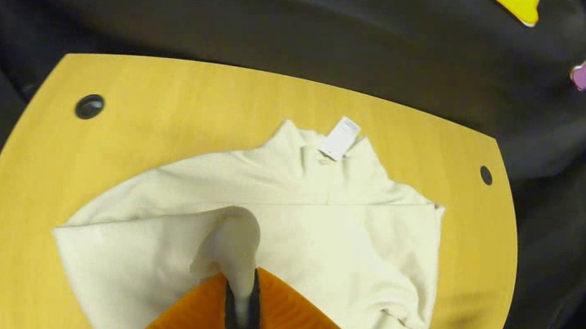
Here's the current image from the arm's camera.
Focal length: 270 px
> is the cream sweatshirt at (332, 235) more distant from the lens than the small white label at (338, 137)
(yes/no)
No
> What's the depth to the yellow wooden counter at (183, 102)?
380 mm
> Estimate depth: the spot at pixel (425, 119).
552 mm
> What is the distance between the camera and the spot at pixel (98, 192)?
283 mm
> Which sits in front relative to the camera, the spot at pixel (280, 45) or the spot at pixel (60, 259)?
The spot at pixel (60, 259)
